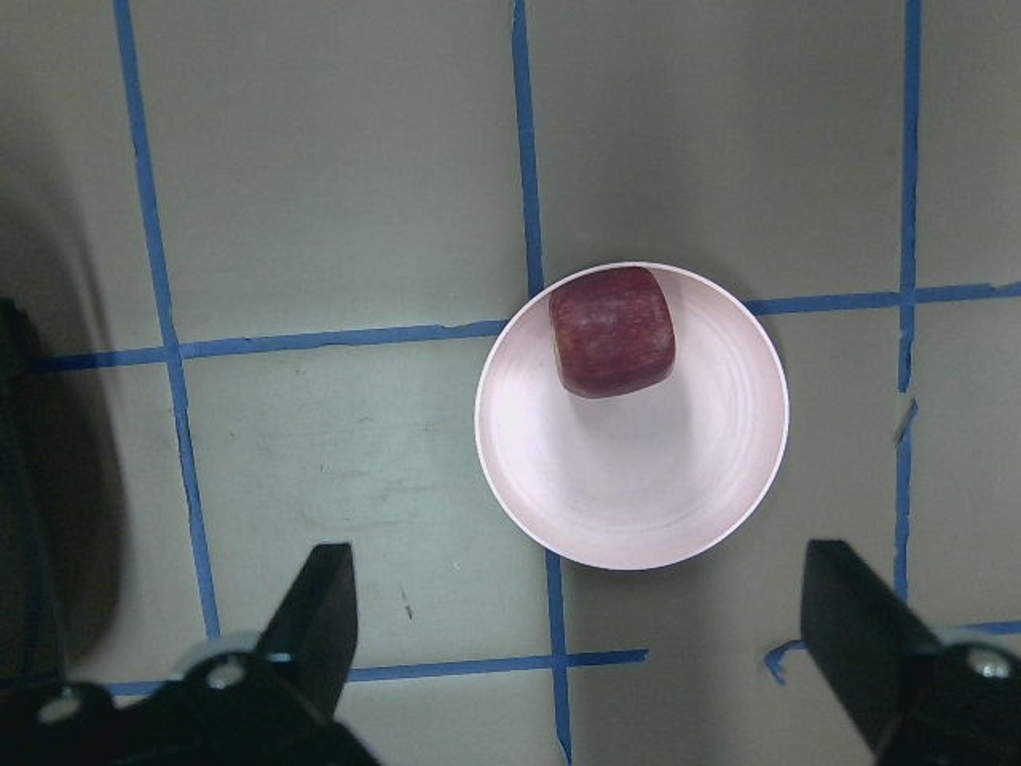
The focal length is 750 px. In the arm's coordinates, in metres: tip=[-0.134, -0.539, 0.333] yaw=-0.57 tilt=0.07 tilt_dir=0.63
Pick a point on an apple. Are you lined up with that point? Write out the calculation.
Apple: pixel (611, 319)
Spot straight below the gripper: (540, 368)
Gap right in the image ≈ 0.038 m
Gap up in the image ≈ 0.036 m
Image right, in the arm's axes = (cos(yaw), sin(yaw)) = (cos(-0.57), sin(-0.57)) = (0.842, -0.540)
Image up, in the arm's axes = (-sin(yaw), cos(yaw)) = (0.540, 0.842)
Move = gap right × image right + gap up × image up = 0.038 × (0.842, -0.540) + 0.036 × (0.540, 0.842) = (0.051, 0.010) m
Goal = tip + move = (-0.134, -0.539) + (0.051, 0.010) = (-0.083, -0.529) m
Distance to move = √(0.051² + 0.010²) = 0.052 m
Lined up (within 0.02 m)? 0.052 ≥ 0.02, so no
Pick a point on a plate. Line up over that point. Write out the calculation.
Plate: pixel (635, 479)
Spot straight below the gripper: (540, 368)
Gap right in the image ≈ 0.063 m
Gap up in the image ≈ -0.076 m
Image right, in the arm's axes = (cos(yaw), sin(yaw)) = (cos(-0.57), sin(-0.57)) = (0.842, -0.540)
Image up, in the arm's axes = (-sin(yaw), cos(yaw)) = (0.540, 0.842)
Move = gap right × image right + gap up × image up = 0.063 × (0.842, -0.540) + (-0.076) × (0.540, 0.842) = (0.012, -0.098) m
Goal = tip + move = (-0.134, -0.539) + (0.012, -0.098) = (-0.122, -0.637) m
Distance to move = √(0.012² + (-0.098)²) = 0.099 m
Lined up to begin with (within 0.02 m)? 0.099 ≥ 0.02, so no
